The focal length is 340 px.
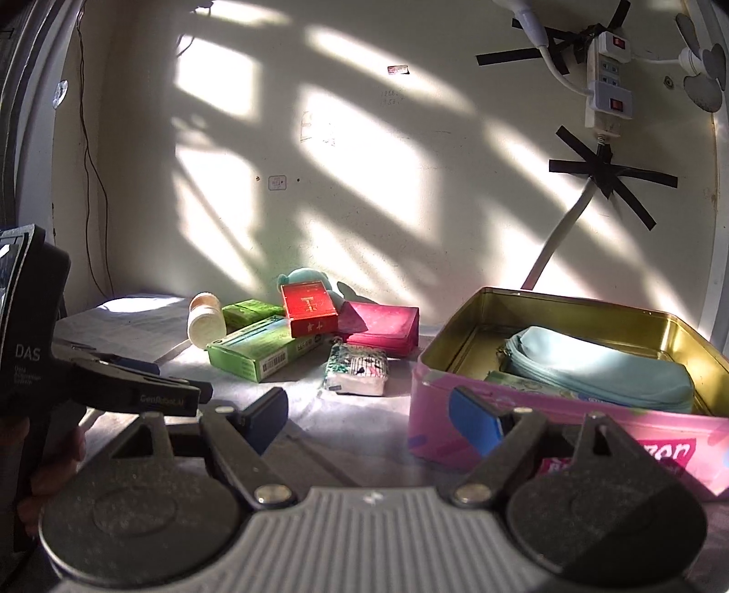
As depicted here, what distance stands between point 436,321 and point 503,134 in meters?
0.300

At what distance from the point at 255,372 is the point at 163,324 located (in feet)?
0.904

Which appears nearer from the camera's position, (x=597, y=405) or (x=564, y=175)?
(x=597, y=405)

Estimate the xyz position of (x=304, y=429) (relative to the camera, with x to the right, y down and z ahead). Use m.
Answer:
(-0.055, 0.093, 0.259)

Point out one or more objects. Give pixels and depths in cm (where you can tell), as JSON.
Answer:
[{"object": "light blue pouch", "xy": [601, 365], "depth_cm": 30.5}, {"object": "white cable", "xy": [560, 233]}, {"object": "power strip", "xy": [608, 82], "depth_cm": 29.8}]

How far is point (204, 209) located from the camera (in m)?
0.560

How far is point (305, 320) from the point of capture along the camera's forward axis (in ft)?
1.221

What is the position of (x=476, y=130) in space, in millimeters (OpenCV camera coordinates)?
(146, -257, 412)

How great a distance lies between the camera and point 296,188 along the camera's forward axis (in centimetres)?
50.6

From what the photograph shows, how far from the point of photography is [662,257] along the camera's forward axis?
0.386 m

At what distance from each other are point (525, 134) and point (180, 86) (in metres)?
0.642

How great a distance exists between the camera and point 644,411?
146mm

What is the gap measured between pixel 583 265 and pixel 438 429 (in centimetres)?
37.6

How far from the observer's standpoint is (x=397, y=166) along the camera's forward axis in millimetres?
458

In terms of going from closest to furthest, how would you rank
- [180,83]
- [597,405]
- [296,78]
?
[597,405] → [296,78] → [180,83]

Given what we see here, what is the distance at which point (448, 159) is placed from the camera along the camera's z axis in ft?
1.433

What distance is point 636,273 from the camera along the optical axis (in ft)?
1.338

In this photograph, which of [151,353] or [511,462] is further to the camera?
[151,353]
